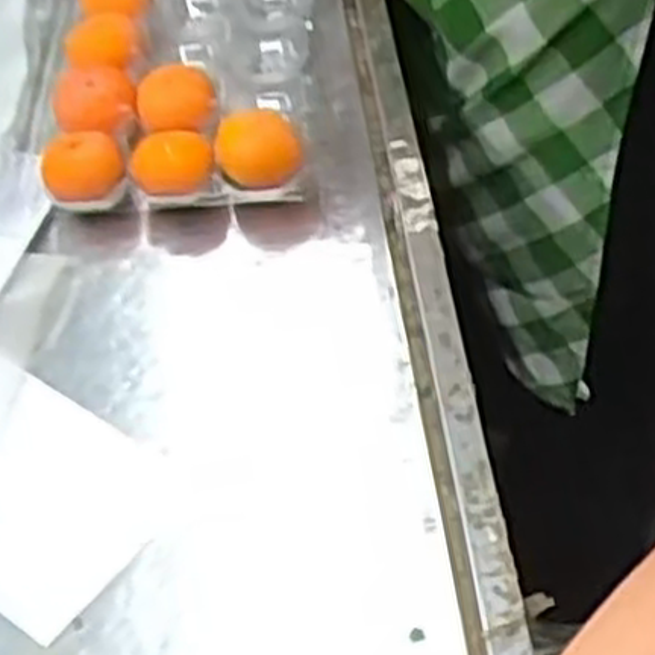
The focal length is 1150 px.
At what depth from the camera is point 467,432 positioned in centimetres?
56.3

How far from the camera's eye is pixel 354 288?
0.67 m

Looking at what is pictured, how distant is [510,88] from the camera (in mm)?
734

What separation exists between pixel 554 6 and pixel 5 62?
14.57 inches

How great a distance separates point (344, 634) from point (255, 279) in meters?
0.24

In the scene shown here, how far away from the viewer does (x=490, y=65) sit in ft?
2.42

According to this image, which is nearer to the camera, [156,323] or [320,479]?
[320,479]

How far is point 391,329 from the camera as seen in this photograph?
63.7cm

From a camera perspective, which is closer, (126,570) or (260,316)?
(126,570)

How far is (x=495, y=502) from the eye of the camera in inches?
21.19

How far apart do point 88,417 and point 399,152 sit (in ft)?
0.79

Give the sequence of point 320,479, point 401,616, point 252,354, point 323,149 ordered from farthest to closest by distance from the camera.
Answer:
point 323,149
point 252,354
point 320,479
point 401,616

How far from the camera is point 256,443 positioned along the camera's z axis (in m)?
0.62

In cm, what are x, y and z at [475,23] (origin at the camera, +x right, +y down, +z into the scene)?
(9.2, -18.8, 72.4)

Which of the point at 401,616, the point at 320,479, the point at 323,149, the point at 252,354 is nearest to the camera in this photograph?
the point at 401,616

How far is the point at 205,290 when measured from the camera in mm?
689

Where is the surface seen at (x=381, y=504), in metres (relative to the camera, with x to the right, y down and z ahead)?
(0.027, 0.089, 0.573)

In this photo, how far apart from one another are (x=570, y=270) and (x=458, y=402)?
273 millimetres

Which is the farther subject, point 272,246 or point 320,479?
point 272,246

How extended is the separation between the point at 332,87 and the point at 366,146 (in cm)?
5.4

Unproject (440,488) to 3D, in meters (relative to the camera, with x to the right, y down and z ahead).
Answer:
(0.057, 0.081, 0.573)

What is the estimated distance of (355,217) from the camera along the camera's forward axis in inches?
28.05

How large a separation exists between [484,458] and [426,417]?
57 millimetres
